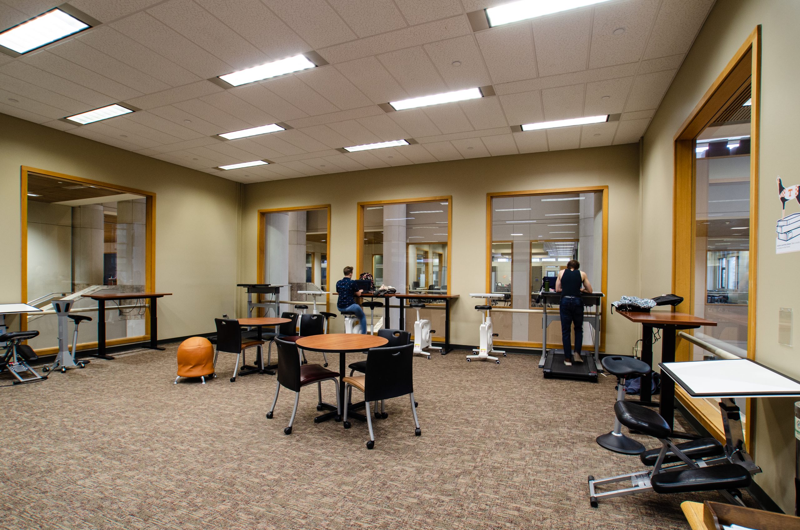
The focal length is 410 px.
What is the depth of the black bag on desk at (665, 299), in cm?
390.8
